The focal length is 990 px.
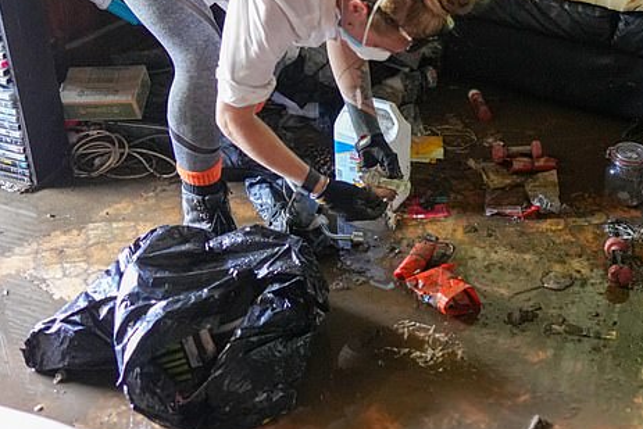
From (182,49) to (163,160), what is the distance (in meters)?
0.69

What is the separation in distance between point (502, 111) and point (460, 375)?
1202 mm

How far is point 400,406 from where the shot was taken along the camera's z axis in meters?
2.06

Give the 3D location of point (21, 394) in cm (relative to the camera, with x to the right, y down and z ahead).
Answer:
(-62, 37, 214)

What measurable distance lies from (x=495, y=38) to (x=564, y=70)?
25 centimetres

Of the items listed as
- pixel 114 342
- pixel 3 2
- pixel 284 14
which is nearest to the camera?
pixel 284 14

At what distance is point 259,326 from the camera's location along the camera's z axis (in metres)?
2.04

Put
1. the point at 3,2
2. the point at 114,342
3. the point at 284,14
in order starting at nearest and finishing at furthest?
the point at 284,14 → the point at 114,342 → the point at 3,2

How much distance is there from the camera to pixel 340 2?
1762 millimetres

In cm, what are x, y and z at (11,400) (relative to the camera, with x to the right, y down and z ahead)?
(-64, 38, 213)

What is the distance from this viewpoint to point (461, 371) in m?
2.14

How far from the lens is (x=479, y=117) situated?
9.99ft

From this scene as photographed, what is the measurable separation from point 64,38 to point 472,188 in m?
1.34

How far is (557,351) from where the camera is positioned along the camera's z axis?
2.17 meters

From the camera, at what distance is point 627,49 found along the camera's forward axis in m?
2.80

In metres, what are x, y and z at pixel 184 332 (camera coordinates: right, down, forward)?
(-0.27, 0.23, 2.01)

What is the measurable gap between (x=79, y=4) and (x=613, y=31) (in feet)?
5.33

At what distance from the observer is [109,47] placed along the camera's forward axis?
3.22 m

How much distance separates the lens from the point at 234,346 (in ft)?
6.63

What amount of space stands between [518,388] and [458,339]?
0.63ft

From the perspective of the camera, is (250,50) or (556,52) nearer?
(250,50)

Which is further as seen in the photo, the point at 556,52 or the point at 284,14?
the point at 556,52

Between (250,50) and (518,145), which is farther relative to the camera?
(518,145)
